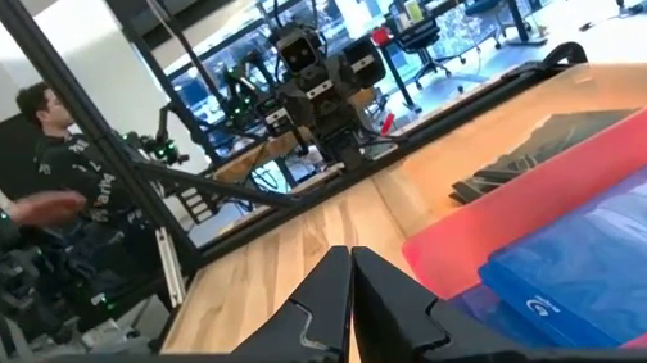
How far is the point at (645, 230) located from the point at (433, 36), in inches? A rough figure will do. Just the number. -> 176
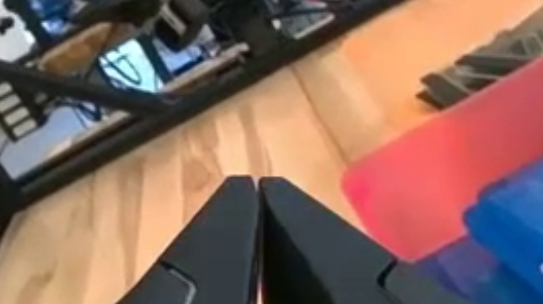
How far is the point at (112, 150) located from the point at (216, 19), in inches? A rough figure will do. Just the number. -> 8
